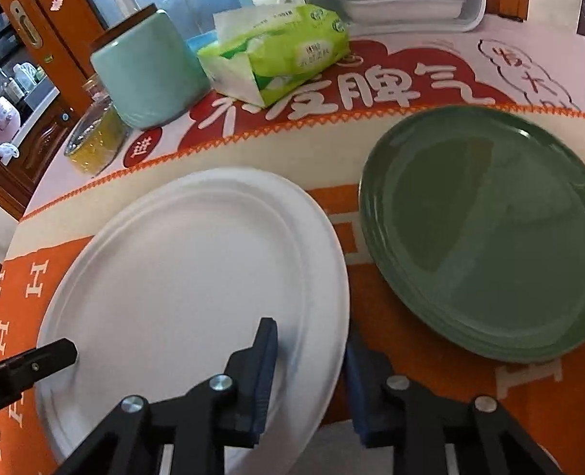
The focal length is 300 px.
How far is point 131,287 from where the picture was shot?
6.95 inches

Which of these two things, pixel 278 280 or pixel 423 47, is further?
pixel 423 47

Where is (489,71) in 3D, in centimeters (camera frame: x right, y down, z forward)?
(20.5, -18.0, 22.3)

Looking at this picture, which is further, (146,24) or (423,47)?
(423,47)

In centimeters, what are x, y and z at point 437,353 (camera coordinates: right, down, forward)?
(6.9, 5.6, 12.2)

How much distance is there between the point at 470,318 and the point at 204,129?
0.881 feet

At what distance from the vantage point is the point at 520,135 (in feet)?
0.509

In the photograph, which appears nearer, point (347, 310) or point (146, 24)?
point (347, 310)

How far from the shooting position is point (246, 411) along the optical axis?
2.67 inches

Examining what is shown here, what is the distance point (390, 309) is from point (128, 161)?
300 millimetres

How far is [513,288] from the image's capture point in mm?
122

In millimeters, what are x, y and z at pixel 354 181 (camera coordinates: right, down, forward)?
(40, -37, 187)

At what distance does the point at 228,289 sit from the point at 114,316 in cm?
9.2

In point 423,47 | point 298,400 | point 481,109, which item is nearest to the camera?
point 298,400

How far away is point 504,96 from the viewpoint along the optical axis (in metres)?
0.199

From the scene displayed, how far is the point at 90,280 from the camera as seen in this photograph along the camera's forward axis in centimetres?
18.7

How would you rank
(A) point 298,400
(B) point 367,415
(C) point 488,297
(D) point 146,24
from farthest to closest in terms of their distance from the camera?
(D) point 146,24 → (C) point 488,297 → (A) point 298,400 → (B) point 367,415

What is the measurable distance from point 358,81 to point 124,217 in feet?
0.780

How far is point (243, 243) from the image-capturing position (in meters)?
0.164

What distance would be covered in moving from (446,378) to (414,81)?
25.0 centimetres

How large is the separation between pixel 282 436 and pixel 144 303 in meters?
0.124

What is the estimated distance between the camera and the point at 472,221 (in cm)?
14.7

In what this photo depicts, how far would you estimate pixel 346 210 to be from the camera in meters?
0.177
